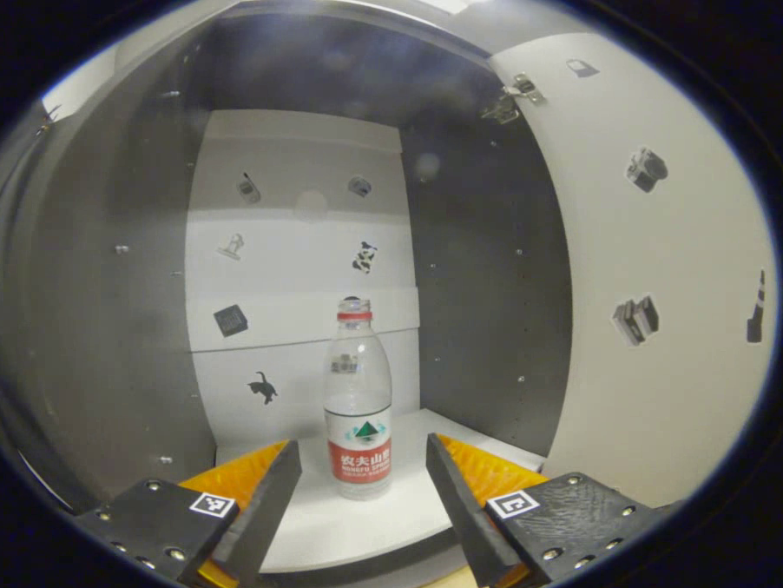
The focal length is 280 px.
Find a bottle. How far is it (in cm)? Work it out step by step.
Pixel: (358, 373)
Opposite edges: (324, 398), (391, 398)
Size in the image = 391 - 324 = 67 px
Actual size: about 6.0 cm
Distance from the camera = focal length * actual size / size in the image = 280 * 6.0 / 67 = 25.1 cm
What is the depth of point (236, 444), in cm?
34.2
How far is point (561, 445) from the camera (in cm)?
22.4
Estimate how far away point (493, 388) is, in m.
0.336
